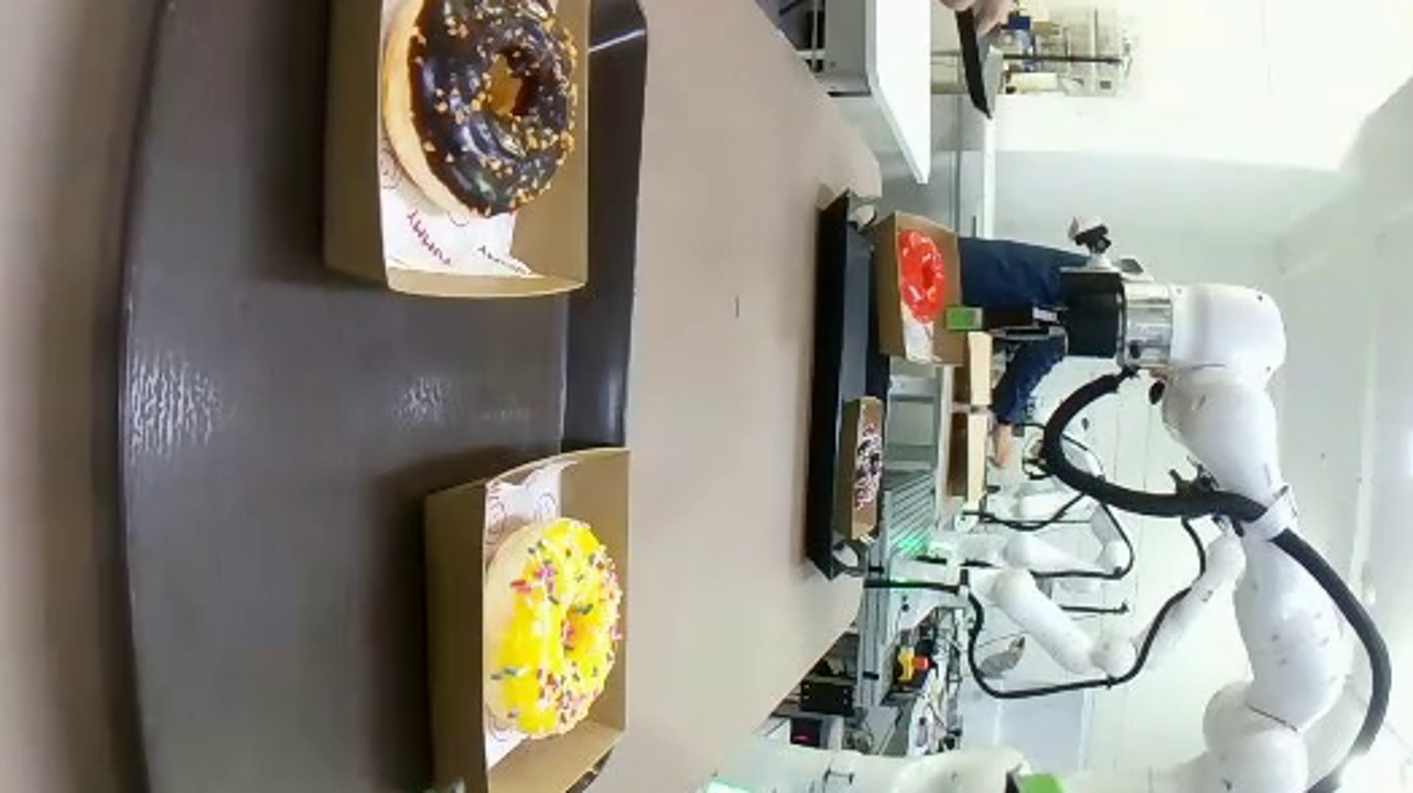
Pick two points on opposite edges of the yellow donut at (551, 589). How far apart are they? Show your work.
Real size: about 8.8 cm
Opposite edges: (550, 522), (556, 732)
Size in the image = sqrt((556 - 550)^2 + (732 - 522)^2) = 210 px
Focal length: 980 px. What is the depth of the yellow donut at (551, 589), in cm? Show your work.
Depth = focal length * real size / size in the image = 980 * 8.8 / 210 = 41.1 cm
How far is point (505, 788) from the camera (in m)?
0.377
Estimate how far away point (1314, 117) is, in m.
3.566
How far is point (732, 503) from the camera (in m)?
0.713
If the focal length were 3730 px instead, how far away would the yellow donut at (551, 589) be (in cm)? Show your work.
Depth = focal length * real size / size in the image = 3730 * 8.8 / 210 = 156.3 cm
